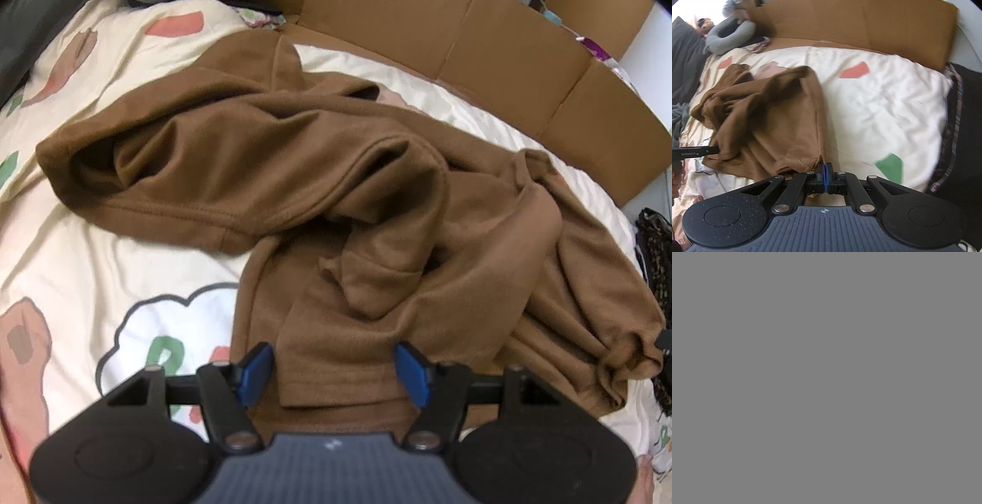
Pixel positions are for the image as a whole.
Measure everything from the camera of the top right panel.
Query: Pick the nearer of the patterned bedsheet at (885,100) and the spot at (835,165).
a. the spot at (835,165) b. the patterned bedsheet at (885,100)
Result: a.
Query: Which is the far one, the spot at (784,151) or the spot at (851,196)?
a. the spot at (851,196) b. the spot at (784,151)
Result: b.
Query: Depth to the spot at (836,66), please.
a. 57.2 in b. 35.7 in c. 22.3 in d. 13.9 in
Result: d.
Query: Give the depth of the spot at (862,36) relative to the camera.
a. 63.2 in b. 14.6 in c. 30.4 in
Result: b.
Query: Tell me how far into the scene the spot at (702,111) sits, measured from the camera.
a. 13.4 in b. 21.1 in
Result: a.
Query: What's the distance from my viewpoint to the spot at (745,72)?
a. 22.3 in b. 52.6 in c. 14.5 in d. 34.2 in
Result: c.
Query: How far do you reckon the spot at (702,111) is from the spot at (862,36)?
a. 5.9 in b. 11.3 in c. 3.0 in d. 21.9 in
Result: d.
